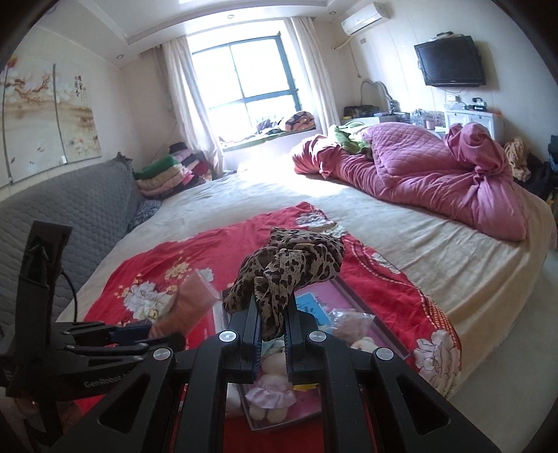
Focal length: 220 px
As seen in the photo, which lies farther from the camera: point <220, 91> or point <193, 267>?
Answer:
point <220, 91>
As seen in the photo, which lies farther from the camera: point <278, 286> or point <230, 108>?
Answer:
point <230, 108>
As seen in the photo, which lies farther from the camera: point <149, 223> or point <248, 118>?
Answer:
point <248, 118>
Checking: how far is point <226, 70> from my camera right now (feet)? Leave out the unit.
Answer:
9.0
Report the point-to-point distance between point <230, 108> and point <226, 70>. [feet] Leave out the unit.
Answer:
2.4
